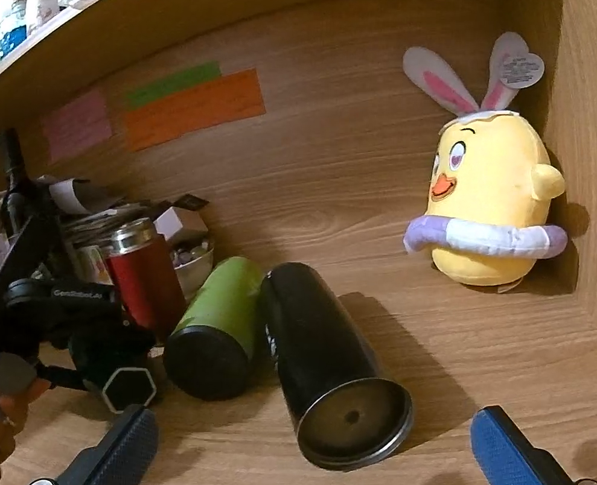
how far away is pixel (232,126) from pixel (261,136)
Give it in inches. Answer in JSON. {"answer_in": 1.6}
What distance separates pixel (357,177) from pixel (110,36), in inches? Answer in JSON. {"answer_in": 13.4}
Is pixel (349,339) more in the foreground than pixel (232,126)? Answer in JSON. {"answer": true}
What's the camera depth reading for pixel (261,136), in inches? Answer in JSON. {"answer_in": 18.3}
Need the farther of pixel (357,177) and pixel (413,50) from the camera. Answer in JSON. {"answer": "pixel (357,177)"}
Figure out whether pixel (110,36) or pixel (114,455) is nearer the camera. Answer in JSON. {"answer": "pixel (114,455)"}
